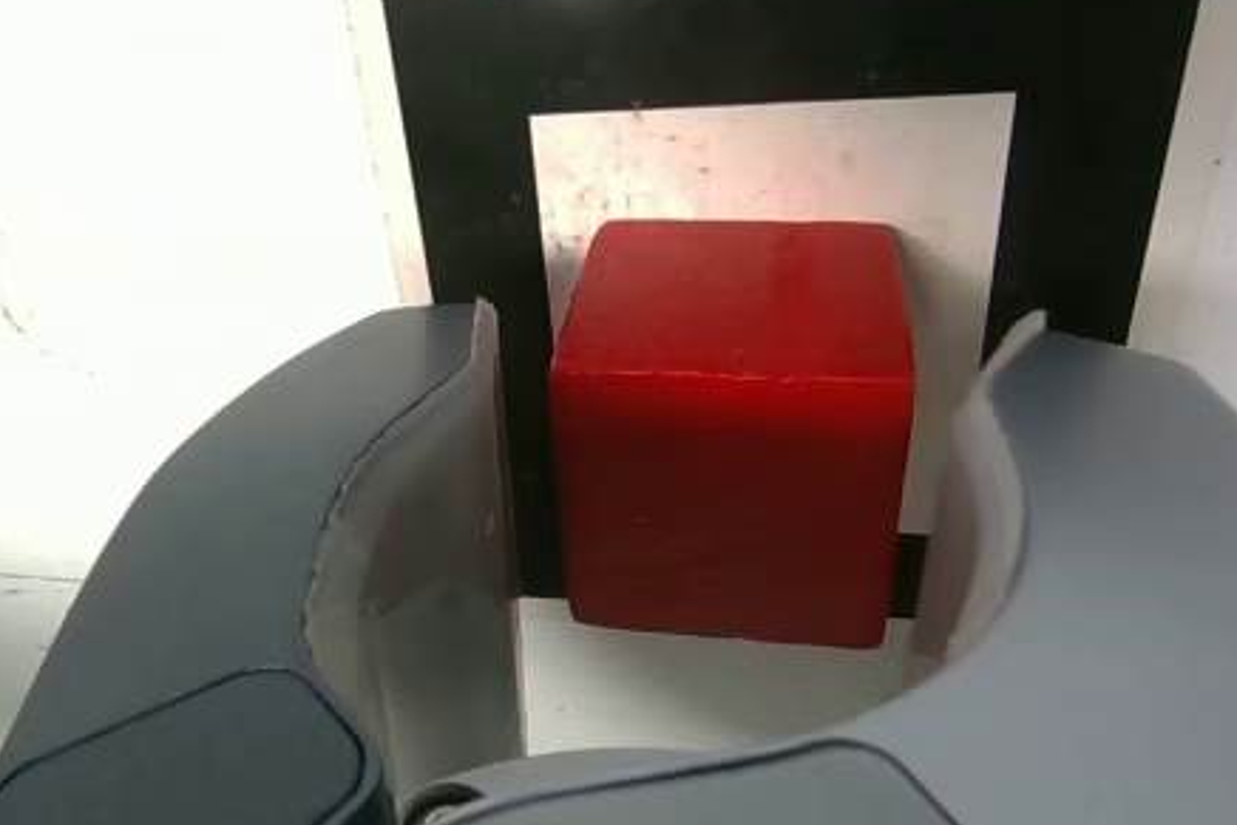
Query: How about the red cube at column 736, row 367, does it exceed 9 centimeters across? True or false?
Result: False
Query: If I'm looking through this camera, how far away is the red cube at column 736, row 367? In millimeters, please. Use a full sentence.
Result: The red cube at column 736, row 367 has a depth from the camera of 122 millimeters.
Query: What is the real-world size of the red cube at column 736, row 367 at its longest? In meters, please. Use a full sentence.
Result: At full length, the red cube at column 736, row 367 measures close to 0.055 meters.
